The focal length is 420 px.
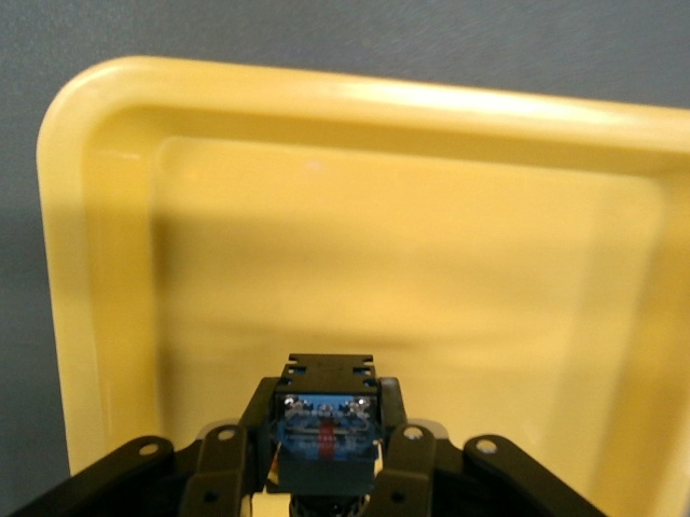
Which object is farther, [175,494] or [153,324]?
[153,324]

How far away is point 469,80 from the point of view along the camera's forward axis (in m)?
0.167

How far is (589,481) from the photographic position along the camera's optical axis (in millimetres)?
217

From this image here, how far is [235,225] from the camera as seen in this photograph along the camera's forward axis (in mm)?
173

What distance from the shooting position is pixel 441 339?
7.55 inches

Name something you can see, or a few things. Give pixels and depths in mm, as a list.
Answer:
- yellow tray (119,215): 152 mm
- dark blue-bodied button (325,425): 133 mm

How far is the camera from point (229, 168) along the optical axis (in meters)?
0.167

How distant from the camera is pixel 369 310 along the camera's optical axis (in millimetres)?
186

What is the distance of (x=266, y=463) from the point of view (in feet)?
0.440

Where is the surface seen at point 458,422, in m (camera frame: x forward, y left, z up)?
(0.204, -0.054, -0.080)

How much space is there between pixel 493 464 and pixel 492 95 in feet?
0.370

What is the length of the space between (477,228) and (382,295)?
0.050 m

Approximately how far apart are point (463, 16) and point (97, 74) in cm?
13.2

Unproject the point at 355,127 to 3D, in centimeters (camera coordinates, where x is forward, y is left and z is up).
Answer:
(14.6, -0.3, 4.6)

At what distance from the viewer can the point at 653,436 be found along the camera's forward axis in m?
0.191

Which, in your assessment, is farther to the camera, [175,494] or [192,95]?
[192,95]

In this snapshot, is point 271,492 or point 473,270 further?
point 473,270

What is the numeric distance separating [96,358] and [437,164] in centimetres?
15.1
